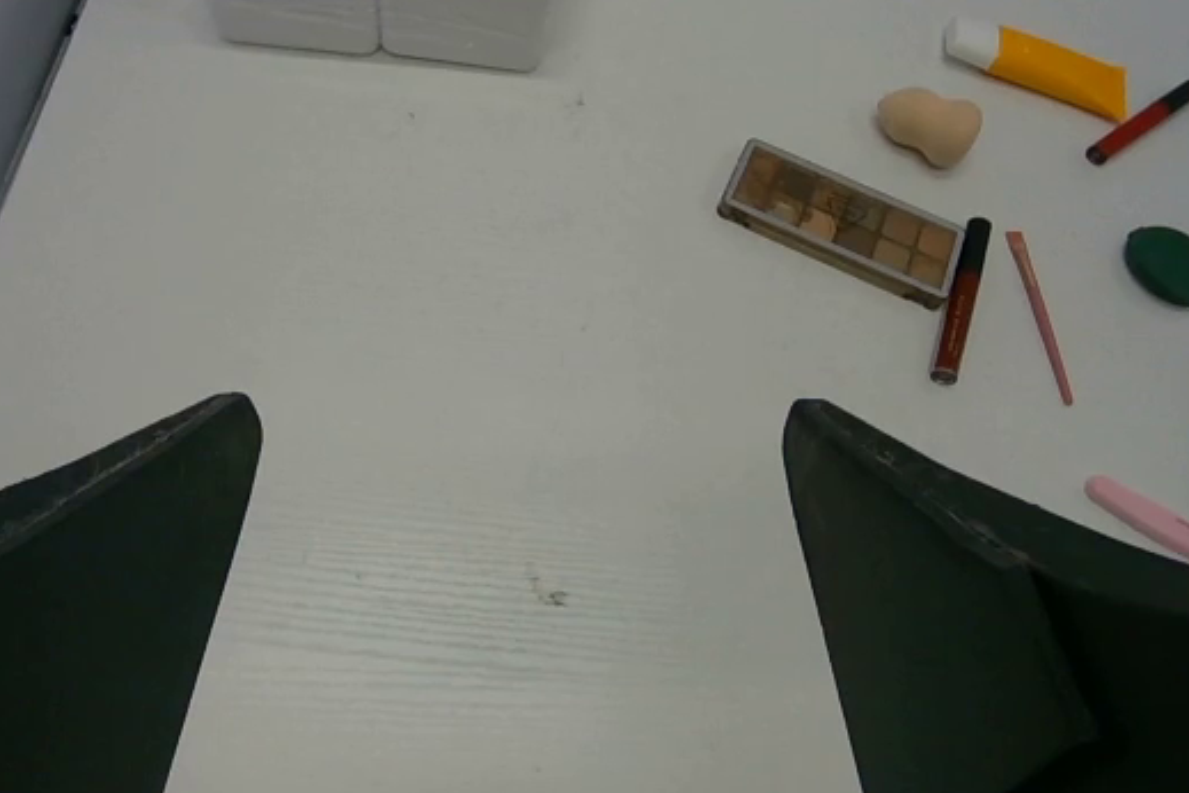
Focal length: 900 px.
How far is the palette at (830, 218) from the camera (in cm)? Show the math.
Physical size ≈ 12.6 cm
Edges: (733, 176), (952, 270)
Size in pixels = √((952 - 733)² + (270 - 176)²) = 238 px
Depth = focal length · physical size / size in pixels = 900 · 12.6 / 238 = 47.6 cm
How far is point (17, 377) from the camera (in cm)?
40.4
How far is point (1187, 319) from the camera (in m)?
0.483
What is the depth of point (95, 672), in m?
0.098
